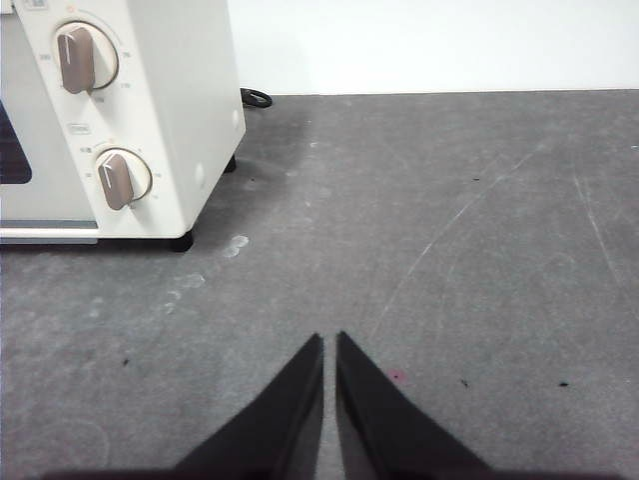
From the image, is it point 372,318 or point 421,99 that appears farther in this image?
point 421,99

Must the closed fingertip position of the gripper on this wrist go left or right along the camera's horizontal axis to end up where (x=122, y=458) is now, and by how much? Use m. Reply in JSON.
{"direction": "left", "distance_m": 0.100}

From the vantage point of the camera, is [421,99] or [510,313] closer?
[510,313]

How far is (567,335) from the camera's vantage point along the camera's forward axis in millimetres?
275

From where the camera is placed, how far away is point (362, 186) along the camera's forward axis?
442mm

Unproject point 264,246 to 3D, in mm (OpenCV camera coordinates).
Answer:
(-51, 6, 363)

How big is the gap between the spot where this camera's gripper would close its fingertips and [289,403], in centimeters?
4.0

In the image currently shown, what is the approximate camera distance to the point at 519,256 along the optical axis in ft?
1.120

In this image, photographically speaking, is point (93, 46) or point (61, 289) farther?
point (61, 289)

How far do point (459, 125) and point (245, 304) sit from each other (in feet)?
1.282

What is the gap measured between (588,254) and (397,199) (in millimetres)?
160

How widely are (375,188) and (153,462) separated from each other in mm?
302

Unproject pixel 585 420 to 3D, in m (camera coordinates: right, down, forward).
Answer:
(0.130, 0.092, 0.227)

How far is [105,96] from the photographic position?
0.879ft

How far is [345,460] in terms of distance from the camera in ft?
0.341

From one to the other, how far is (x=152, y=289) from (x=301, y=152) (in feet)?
0.838

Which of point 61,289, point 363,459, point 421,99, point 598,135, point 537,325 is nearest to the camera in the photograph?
point 363,459

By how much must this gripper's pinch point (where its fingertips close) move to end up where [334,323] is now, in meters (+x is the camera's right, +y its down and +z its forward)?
(0.004, 0.025, 0.166)

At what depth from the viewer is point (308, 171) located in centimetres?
47.3

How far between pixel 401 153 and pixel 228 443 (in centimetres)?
46.3

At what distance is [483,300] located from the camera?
0.302 metres

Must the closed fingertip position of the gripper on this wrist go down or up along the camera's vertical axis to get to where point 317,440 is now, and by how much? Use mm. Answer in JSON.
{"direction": "down", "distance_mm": 18}

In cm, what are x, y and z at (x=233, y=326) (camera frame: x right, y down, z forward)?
(-6.1, 5.6, 28.9)

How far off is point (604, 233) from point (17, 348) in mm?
428

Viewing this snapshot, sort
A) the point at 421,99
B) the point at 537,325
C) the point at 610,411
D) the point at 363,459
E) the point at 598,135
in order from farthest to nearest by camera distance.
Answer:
the point at 421,99
the point at 598,135
the point at 537,325
the point at 610,411
the point at 363,459

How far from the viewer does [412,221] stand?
387 mm

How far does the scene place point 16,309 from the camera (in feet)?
1.007
